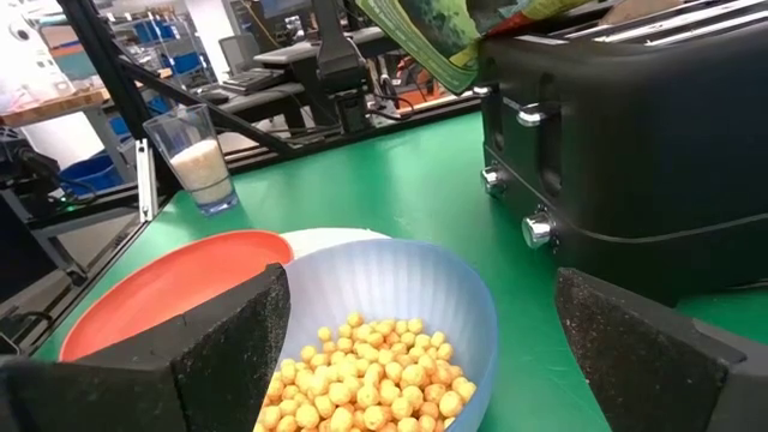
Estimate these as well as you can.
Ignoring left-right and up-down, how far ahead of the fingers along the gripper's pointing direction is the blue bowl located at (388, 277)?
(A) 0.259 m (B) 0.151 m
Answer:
(B) 0.151 m
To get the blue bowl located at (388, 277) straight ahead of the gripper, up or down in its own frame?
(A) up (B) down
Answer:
(B) down
